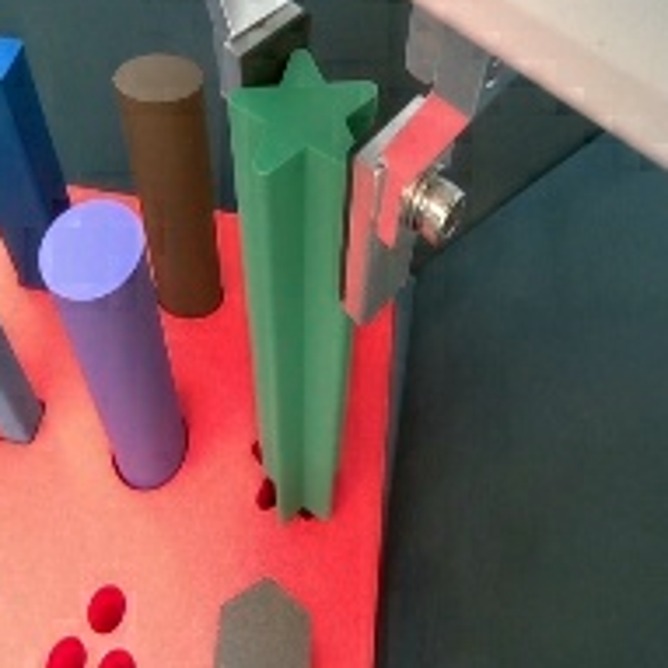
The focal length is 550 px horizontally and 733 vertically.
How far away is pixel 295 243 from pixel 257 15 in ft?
0.154

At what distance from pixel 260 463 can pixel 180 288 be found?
0.075 metres

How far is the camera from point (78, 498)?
23.1cm

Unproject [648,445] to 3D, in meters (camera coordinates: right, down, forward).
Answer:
(0.117, 0.031, 0.210)

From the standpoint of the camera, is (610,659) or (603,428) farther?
(603,428)

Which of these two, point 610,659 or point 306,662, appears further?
point 610,659

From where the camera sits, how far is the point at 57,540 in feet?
0.728

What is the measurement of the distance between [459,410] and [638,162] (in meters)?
0.124

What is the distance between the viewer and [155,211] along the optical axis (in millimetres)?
234

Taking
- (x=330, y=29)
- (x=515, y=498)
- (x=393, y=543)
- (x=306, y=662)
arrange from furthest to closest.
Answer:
(x=330, y=29) → (x=393, y=543) → (x=515, y=498) → (x=306, y=662)

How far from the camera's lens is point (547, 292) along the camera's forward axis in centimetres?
27.9

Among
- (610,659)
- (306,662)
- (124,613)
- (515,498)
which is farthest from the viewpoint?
(515,498)

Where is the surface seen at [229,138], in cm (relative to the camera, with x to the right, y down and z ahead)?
(-6.8, -9.5, 34.9)

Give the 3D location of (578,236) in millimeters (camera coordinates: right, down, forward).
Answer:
(121, -36, 280)

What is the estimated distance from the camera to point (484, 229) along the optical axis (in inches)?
13.29

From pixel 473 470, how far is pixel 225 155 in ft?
0.701

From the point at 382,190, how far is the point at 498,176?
0.231 meters

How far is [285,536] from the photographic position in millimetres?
233

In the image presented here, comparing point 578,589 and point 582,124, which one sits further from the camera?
point 582,124

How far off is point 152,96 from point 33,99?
0.205 feet

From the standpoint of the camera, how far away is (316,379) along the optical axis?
0.185 m

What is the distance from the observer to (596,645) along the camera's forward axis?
7.57 inches

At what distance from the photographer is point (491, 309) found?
0.301 meters
